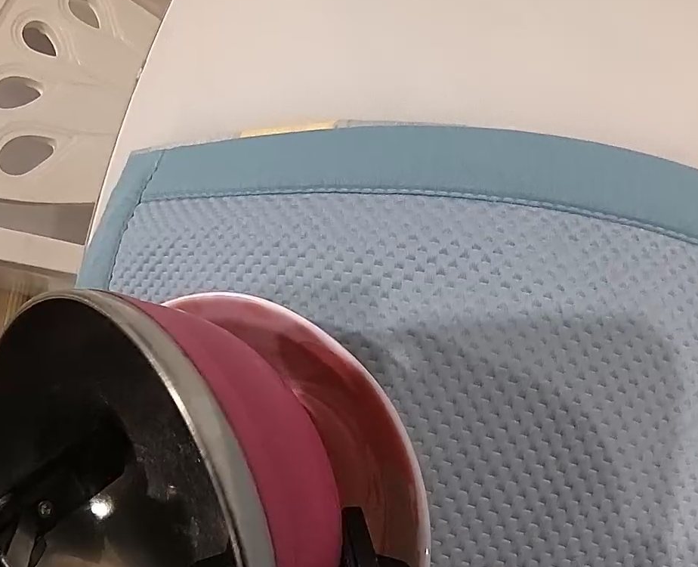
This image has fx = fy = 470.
Could you check if point column 489, row 299 is closer to the camera than 0.08 metres? Write 1 for yes and 0 for no.
0

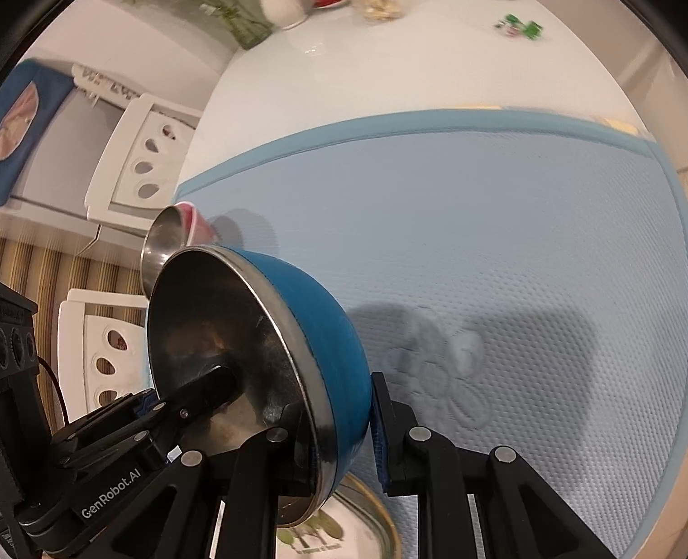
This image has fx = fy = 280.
Could you check if point column 315, row 143 is closer to the camera than 0.1 metres? Write 1 for yes and 0 for no.
0

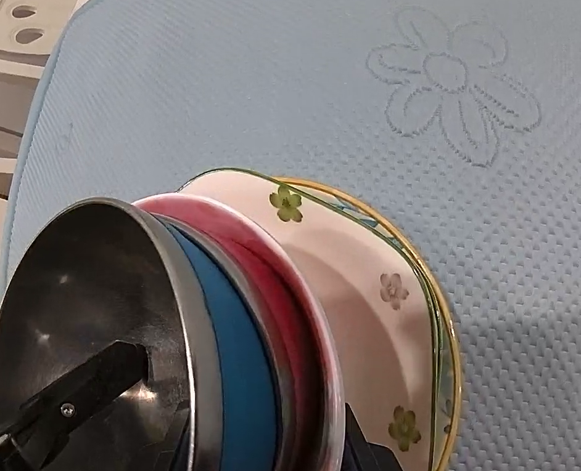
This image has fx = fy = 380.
Could you check if point column 42, row 279 is closer to the camera than 0.06 metres? Write 1 for yes and 0 for no.
0

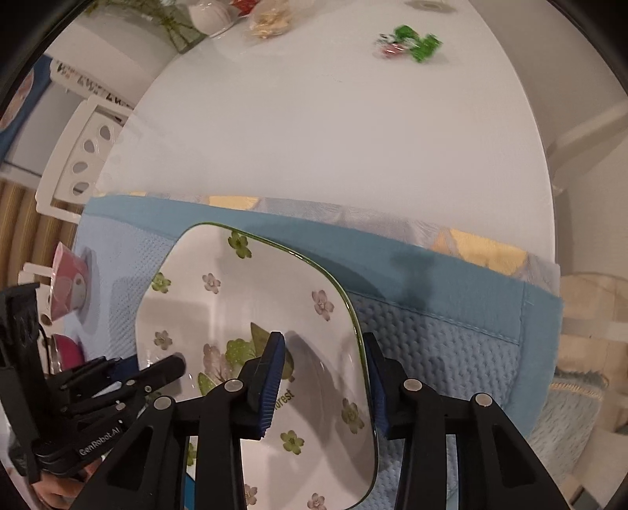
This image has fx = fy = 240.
Could you check if point column 186, row 297 is closer to the camera than 0.11 metres? Write 1 for yes and 0 for no.
0

